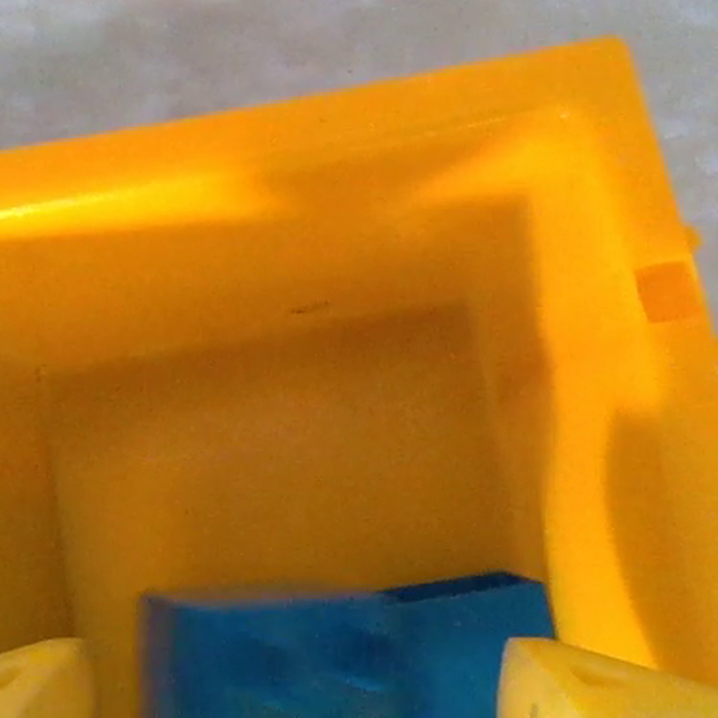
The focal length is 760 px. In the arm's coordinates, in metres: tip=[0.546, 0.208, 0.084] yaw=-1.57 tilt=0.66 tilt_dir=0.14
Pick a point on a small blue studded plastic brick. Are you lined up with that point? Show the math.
Small blue studded plastic brick: pixel (275, 701)
Where the gripper would land, going straight down: (311, 651)
Offset right in the image ≈ -0.006 m
Offset up in the image ≈ -0.008 m
Image right, in the arm's axes = (cos(yaw), sin(yaw)) = (cos(-1.57), sin(-1.57)) = (0.001, -1.000)
Image up, in the arm's axes = (-sin(yaw), cos(yaw)) = (1.000, 0.001)
Move = offset right · image right + offset up · image up = -0.006 · (0.001, -1.000) + (-0.008) · (1.000, 0.001) = (-0.008, 0.006) m
Goal = tip + move = (0.546, 0.208) + (-0.008, 0.006) = (0.538, 0.214) m
Distance to move = √((-0.008)² + 0.006²) = 0.010 m
Lined up (within 0.02 m)? 0.010 < 0.02, so yes
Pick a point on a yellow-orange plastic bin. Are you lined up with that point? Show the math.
Yellow-orange plastic bin: pixel (179, 162)
Where the gripper would land, going straight down: (311, 651)
Offset right in the image ≈ -0.014 m
Offset up in the image ≈ 0.064 m
Image right, in the arm's axes = (cos(yaw), sin(yaw)) = (cos(-1.57), sin(-1.57)) = (0.001, -1.000)
Image up, in the arm's axes = (-sin(yaw), cos(yaw)) = (1.000, 0.001)
Move = offset right · image right + offset up · image up = -0.014 · (0.001, -1.000) + 0.064 · (1.000, 0.001) = (0.064, 0.014) m
Goal = tip + move = (0.546, 0.208) + (0.064, 0.014) = (0.610, 0.222) m
Distance to move = √(0.064² + 0.014²) = 0.066 m
Lined up (within 0.02 m)? 0.066 ≥ 0.02, so no
